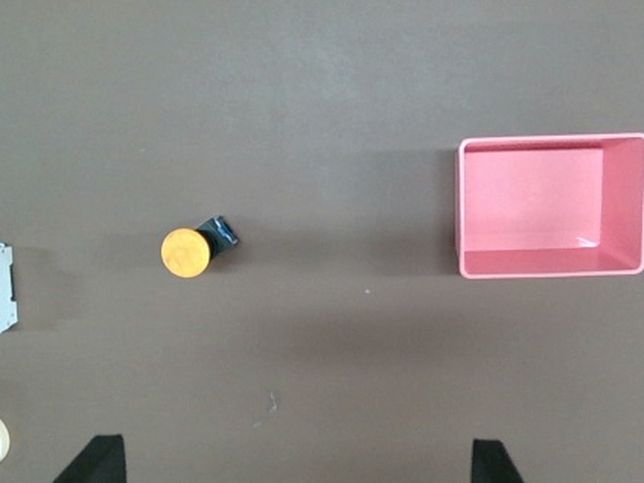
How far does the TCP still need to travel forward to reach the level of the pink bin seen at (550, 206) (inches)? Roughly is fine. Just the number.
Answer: 14
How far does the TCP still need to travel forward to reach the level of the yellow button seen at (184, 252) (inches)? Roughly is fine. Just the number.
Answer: 12
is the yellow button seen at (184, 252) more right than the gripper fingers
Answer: nope
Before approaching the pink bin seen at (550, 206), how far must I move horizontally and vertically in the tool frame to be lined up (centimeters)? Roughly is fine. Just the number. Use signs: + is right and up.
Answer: (+20, +5)
